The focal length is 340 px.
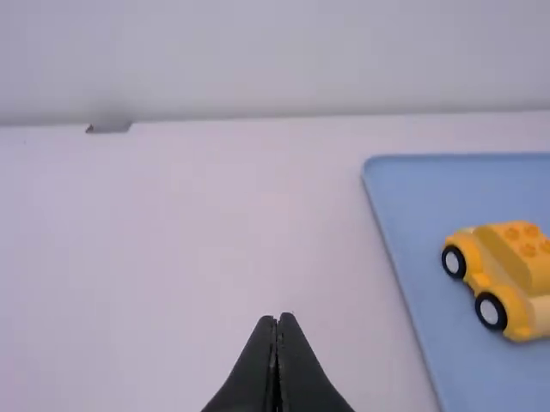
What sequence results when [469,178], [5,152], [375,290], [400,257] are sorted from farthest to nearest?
[5,152] → [469,178] → [400,257] → [375,290]

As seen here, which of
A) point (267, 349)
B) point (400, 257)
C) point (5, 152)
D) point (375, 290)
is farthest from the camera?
point (5, 152)

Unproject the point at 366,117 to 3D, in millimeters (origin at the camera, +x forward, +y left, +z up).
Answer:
(524, -141, 145)

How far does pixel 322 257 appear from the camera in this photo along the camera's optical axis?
31.1 cm

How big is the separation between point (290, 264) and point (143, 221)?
6.48 inches

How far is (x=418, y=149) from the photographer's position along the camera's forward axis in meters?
0.449

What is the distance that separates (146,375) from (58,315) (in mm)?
98

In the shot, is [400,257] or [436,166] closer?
[400,257]

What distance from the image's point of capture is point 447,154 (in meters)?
0.421

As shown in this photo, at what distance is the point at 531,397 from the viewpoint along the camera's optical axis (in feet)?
0.708

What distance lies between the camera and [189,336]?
0.840 feet

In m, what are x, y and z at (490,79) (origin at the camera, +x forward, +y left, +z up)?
(0.524, -0.336, 0.205)

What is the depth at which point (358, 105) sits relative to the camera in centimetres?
54.6

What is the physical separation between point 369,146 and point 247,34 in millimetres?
233

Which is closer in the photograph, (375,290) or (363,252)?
(375,290)

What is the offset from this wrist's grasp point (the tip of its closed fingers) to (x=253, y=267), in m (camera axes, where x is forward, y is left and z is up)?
(0.210, 0.021, -0.017)

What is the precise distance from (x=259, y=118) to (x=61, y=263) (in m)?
0.360

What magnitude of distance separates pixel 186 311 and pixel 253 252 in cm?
8.1

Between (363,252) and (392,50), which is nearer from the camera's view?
(363,252)

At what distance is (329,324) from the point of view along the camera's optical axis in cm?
26.1

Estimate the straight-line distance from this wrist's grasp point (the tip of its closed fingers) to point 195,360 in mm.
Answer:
175

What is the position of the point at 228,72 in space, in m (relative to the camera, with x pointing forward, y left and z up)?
(0.508, 0.072, 0.208)

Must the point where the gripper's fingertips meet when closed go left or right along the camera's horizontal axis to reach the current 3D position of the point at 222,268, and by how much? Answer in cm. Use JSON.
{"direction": "left", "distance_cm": 4.9}

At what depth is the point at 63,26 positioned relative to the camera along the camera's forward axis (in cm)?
46.2

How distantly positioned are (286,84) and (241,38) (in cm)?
9.3

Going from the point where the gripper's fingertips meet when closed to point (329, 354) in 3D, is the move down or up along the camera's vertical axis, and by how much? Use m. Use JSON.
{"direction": "down", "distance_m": 0.070}

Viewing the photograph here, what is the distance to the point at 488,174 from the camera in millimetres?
400
